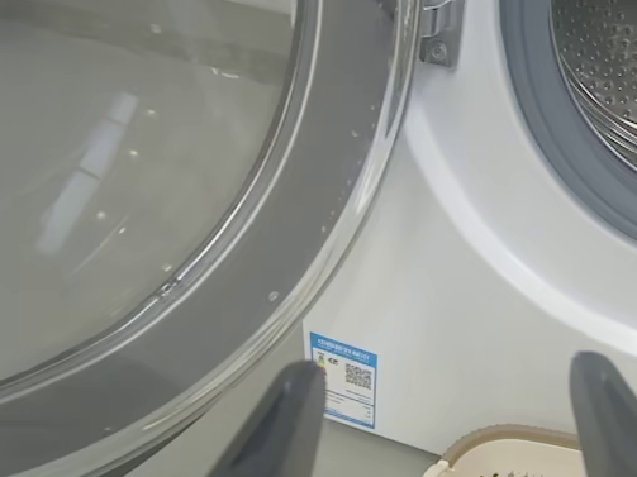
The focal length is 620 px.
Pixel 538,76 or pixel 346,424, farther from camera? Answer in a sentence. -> In terms of distance to the camera, between pixel 538,76 and pixel 346,424 the larger belongs to pixel 346,424.
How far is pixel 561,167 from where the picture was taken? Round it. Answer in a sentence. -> The estimated depth of pixel 561,167 from the camera is 15 inches.
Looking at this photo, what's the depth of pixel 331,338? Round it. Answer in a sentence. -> The camera is separated from pixel 331,338 by 21 inches.
